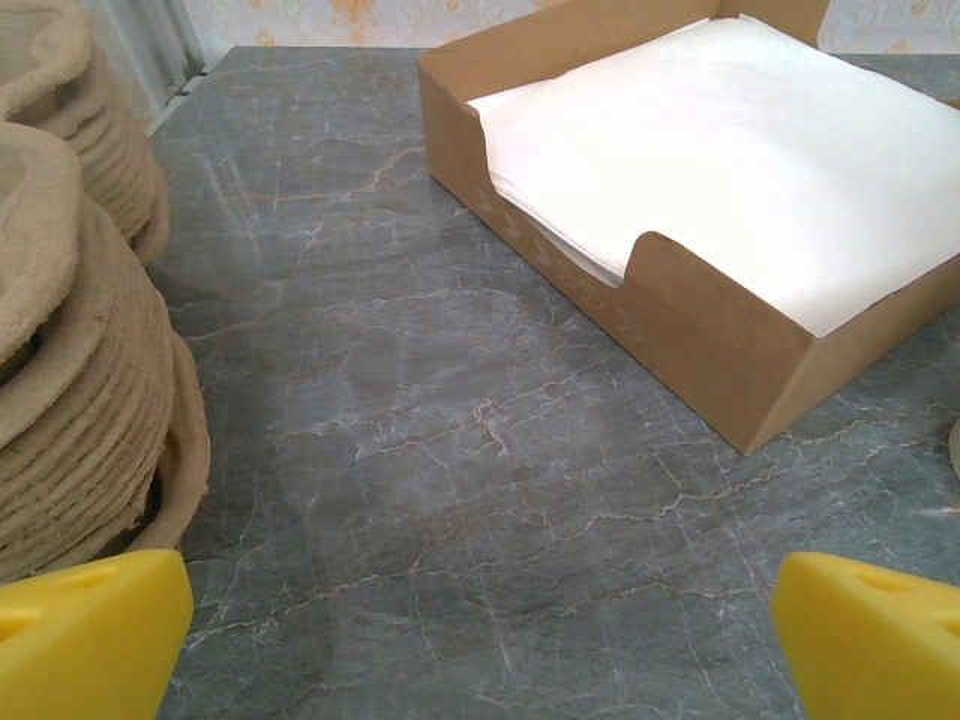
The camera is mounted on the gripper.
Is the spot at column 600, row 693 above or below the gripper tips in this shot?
Below
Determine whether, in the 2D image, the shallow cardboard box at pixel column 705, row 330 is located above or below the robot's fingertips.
Above
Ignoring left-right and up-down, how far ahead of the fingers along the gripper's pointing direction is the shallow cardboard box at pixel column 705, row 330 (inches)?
3.8 inches
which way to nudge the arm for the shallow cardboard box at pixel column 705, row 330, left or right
Right
